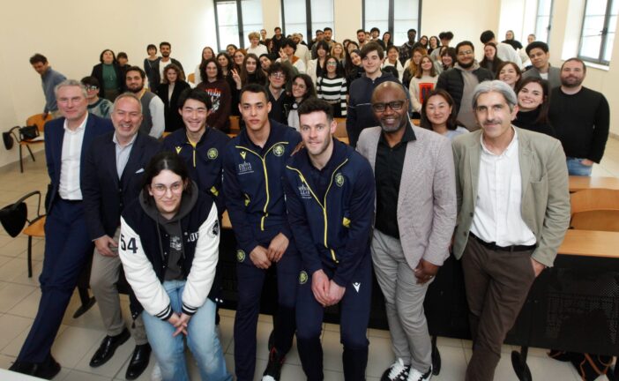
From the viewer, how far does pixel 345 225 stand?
2.17 meters

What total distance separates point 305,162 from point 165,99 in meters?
3.88

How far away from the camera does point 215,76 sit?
17.7 feet

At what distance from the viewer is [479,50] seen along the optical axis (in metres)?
13.3

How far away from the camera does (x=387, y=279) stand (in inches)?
89.3

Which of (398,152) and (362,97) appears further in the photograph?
(362,97)

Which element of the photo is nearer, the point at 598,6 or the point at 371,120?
the point at 371,120

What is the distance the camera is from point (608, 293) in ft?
7.16

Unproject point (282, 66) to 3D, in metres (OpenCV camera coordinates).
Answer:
(-0.29, -1.34, 4.56)

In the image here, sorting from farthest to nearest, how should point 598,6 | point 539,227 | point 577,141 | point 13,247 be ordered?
point 598,6 → point 13,247 → point 577,141 → point 539,227

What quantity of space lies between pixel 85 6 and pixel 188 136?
801cm

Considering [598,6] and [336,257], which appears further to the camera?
[598,6]

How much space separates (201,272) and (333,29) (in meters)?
12.6

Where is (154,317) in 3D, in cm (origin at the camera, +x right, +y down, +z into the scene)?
(-81, 66, 221)

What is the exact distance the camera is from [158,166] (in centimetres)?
208

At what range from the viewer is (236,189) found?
94.6 inches

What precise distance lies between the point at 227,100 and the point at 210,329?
140 inches

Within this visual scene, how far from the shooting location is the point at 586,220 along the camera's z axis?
9.04 feet

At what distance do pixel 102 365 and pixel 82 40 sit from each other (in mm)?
8011

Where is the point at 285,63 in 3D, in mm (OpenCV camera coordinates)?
(-274, -1429, 4754)

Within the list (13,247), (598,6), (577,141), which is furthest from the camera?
(598,6)

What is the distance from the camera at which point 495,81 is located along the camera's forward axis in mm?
2080

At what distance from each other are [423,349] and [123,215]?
1.76 meters
